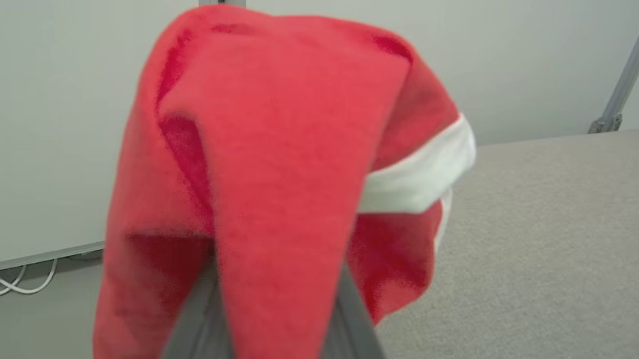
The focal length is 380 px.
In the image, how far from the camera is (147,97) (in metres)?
0.08

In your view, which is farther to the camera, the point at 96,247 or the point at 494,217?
the point at 96,247

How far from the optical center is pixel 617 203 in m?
0.47

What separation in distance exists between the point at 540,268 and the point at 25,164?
73.9cm

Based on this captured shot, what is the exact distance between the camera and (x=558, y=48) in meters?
0.91

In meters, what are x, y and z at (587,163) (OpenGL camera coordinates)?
(0.373, 0.024, -0.557)

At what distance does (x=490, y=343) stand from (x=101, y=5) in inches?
24.59

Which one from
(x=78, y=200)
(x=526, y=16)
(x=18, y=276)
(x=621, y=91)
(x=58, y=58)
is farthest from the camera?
(x=621, y=91)

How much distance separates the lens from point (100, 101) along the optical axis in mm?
580

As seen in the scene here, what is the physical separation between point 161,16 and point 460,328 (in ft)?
1.86

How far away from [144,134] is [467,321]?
1.012ft

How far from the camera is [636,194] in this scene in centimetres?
48.4

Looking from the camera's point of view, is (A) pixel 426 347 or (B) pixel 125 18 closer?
(A) pixel 426 347

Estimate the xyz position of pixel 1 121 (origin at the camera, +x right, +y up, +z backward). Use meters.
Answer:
(-0.503, 0.089, -0.531)

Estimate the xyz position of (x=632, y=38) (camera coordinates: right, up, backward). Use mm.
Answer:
(796, 360, -981)

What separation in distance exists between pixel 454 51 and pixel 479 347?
664 millimetres

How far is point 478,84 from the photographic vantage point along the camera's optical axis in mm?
883

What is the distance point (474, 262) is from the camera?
368 millimetres

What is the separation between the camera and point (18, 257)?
2.196 feet

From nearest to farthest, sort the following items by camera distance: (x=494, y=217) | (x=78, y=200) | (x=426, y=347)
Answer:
(x=426, y=347) < (x=494, y=217) < (x=78, y=200)

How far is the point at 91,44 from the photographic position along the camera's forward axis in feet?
1.73

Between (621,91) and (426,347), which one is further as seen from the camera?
(621,91)

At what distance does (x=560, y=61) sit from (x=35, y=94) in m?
1.12
